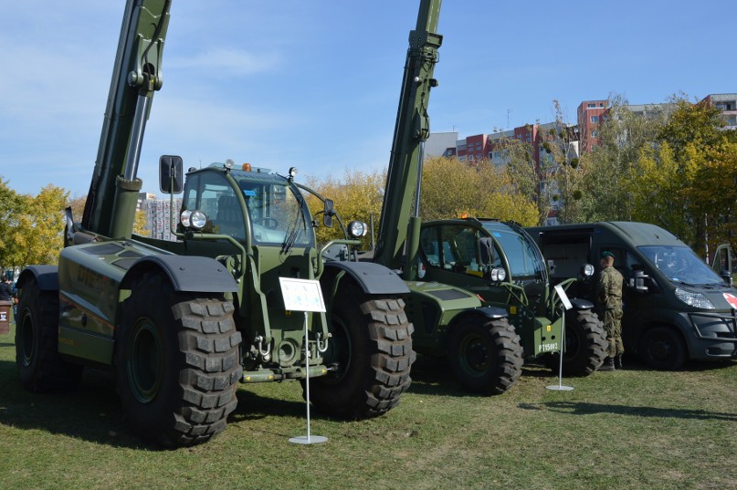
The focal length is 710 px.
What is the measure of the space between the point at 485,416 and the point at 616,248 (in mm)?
5943

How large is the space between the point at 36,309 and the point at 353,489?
535 cm

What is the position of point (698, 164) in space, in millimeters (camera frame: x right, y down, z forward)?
(15349, -3741, 33114)

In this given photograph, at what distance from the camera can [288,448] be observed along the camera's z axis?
20.4 ft

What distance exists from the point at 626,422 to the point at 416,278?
4883mm

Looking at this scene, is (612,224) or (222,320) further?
(612,224)

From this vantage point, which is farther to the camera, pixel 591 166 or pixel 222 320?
pixel 591 166

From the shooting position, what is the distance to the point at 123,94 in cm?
903

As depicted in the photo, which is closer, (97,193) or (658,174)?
(97,193)

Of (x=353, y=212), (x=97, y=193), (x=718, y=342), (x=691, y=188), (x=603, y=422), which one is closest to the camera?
(x=603, y=422)

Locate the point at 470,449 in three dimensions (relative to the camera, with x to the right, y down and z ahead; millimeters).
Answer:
(905, 1809, 6303)

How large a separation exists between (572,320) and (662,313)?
6.41 feet

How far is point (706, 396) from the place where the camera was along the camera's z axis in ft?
29.5

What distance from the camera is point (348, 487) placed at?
5.14m

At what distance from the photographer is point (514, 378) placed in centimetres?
917

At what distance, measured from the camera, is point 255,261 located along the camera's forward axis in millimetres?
7167

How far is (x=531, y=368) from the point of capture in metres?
11.8

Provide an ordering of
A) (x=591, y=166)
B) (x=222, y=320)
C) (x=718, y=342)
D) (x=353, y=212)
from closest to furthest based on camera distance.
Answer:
(x=222, y=320)
(x=718, y=342)
(x=591, y=166)
(x=353, y=212)

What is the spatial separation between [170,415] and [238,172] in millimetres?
2967

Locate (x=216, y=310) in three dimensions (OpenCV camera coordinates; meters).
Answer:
(-1.29, 0.56, 6.09)

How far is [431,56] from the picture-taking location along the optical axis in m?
11.8

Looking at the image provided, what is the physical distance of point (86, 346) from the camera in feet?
24.5

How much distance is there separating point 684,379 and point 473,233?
3783 millimetres
